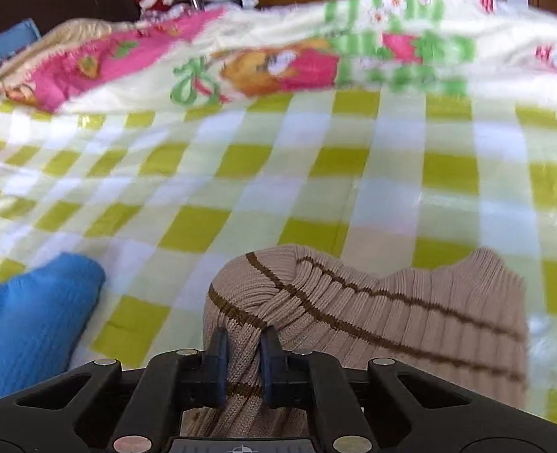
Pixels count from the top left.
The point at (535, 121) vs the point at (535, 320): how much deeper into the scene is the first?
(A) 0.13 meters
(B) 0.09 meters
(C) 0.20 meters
(A)
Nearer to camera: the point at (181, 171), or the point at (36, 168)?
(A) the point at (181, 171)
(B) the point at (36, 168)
(A)
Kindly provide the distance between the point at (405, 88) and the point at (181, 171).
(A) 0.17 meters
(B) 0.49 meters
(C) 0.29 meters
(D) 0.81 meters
(C)
